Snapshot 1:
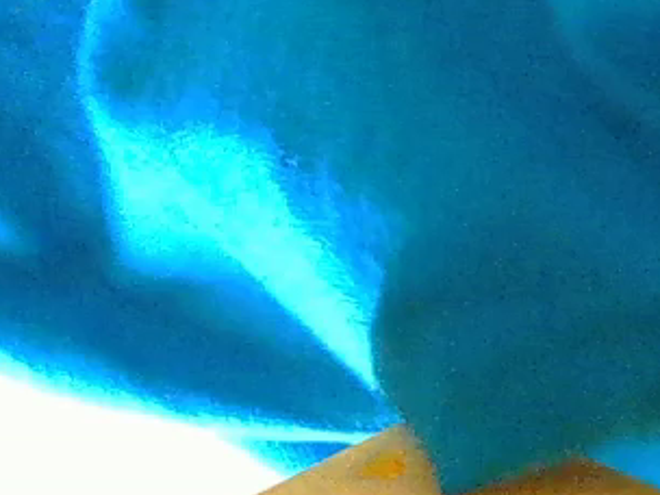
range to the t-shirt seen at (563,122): 3.5 inches
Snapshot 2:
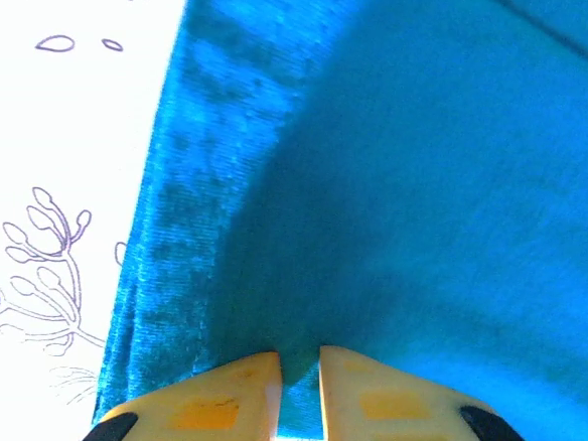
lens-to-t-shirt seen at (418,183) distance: 3.3 inches
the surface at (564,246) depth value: 3.7 inches
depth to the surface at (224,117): 2.9 inches
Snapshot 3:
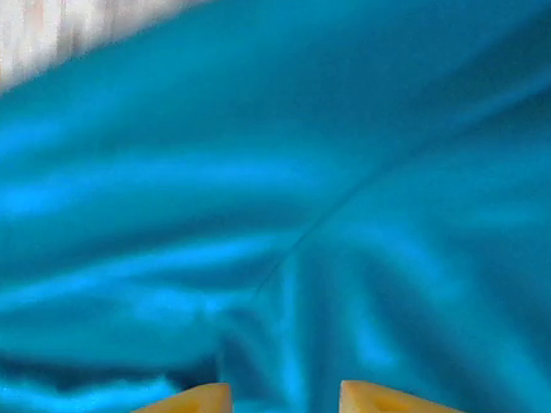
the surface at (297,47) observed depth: 6.6 inches
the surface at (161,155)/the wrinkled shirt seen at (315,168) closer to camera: the wrinkled shirt seen at (315,168)
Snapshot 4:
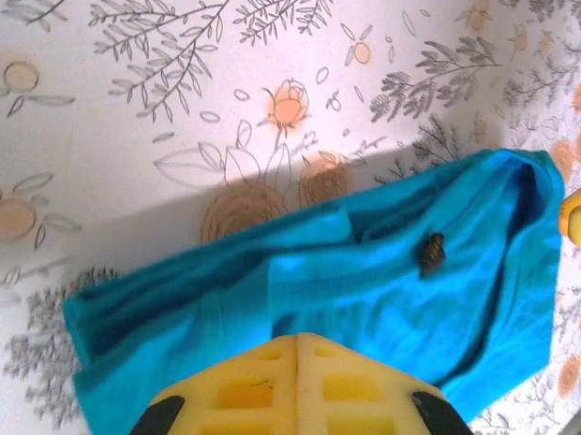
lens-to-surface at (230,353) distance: 4.2 inches
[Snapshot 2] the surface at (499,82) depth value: 3.2 inches
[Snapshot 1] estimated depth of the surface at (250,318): 4.6 inches
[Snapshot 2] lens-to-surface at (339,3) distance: 2.8 inches
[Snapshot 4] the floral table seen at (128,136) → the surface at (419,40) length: 5.9 inches
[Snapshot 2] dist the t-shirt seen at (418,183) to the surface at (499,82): 1.0 inches
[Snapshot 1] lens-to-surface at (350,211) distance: 3.6 inches
